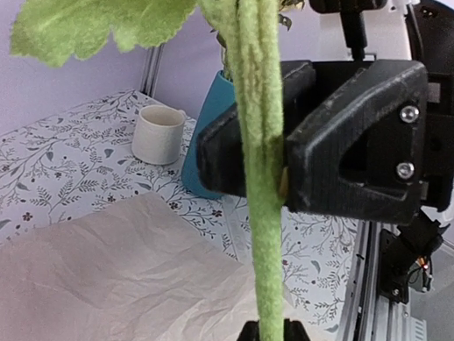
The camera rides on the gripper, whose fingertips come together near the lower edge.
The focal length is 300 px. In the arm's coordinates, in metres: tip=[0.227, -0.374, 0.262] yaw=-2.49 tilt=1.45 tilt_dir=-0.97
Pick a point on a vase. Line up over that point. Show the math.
Vase: pixel (219, 100)
Spot straight below the gripper: below the image
Gap right in the image ≈ -0.060 m
Gap up in the image ≈ 0.374 m
Image right, in the arm's axes = (cos(yaw), sin(yaw)) = (cos(-2.49), sin(-2.49)) = (-0.795, -0.606)
Image up, in the arm's axes = (-sin(yaw), cos(yaw)) = (0.606, -0.795)
Move = gap right × image right + gap up × image up = -0.060 × (-0.795, -0.606) + 0.374 × (0.606, -0.795) = (0.274, -0.261) m
New position = tip + move = (0.227, -0.374) + (0.274, -0.261) = (0.501, -0.635) m
Distance to move = √(0.274² + (-0.261)²) = 0.378 m
Lined up before the move (within 0.02 m)? 0.378 ≥ 0.02, so no
